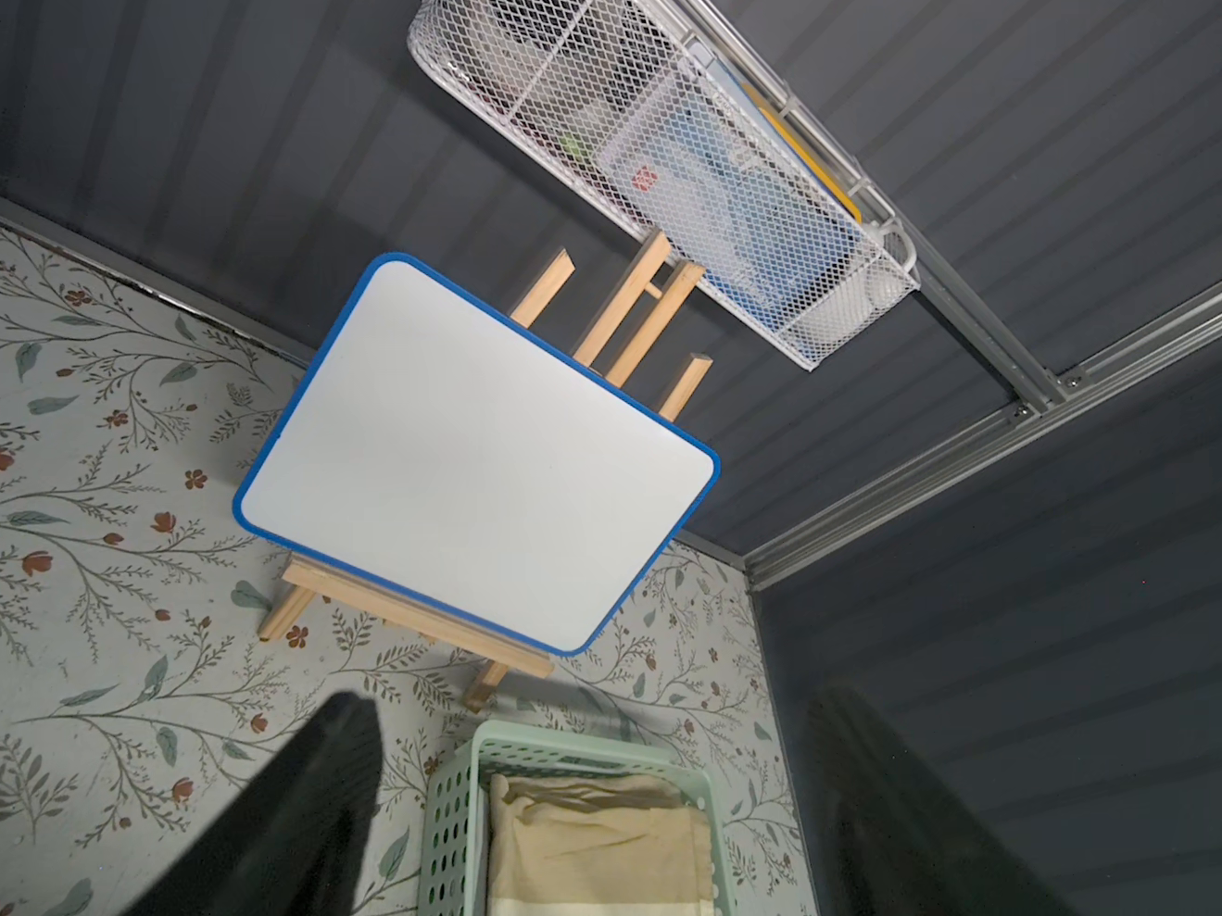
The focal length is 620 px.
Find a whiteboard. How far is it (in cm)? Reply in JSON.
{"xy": [459, 469], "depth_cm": 44.3}
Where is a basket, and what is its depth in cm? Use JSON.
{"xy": [540, 40], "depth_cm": 36.6}
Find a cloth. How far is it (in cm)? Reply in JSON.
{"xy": [601, 846], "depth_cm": 46.7}
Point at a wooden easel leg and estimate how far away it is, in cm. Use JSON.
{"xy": [497, 670], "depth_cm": 52.4}
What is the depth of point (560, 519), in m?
0.478
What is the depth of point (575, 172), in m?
0.422
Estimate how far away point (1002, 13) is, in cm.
47.0
